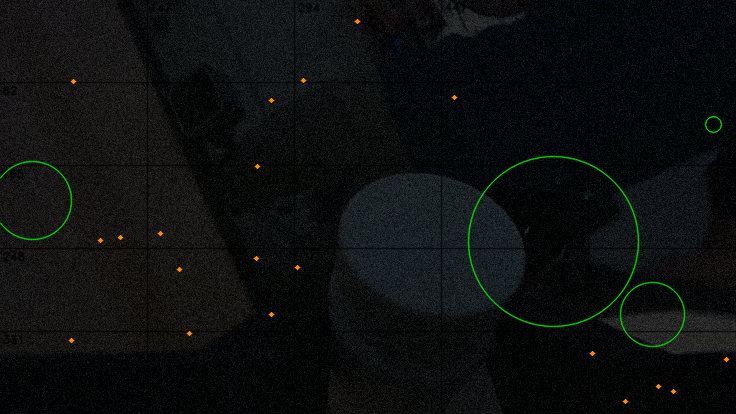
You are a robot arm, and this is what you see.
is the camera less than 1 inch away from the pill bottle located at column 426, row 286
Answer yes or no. No
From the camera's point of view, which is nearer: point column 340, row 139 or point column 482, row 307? Point column 482, row 307
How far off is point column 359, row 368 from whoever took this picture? 3.1 inches
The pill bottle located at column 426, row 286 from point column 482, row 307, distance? 0.4 inches
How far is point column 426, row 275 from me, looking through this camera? 2.7 inches
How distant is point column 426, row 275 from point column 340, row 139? 21.6 inches
